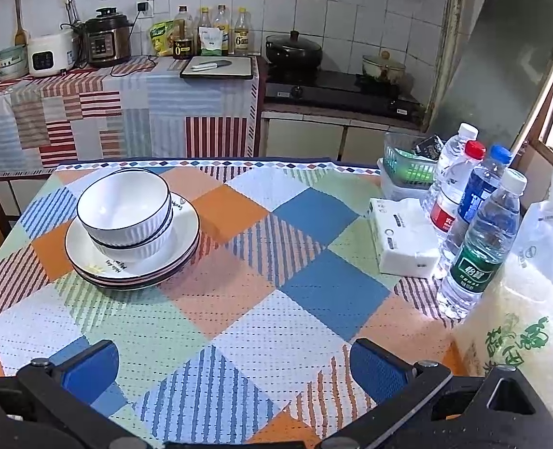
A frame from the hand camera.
(1) What is the distance between the camera and the point at (23,15)? Answer in meters. Just the number.
Solution: 1.31
(2) which is nearer, the point at (282,306) or the point at (117,65)
Solution: point at (282,306)
(3) Camera-to-point at (306,79) range? Answer in meters. Just the number.
Solution: 1.50
(4) Would you say the point at (80,60) sits under 2.1 m away from the camera? (Y/N)
Solution: Y
(5) Verify: the point at (367,114) has smaller depth from the camera than the point at (172,232). (Y/N)
Solution: N
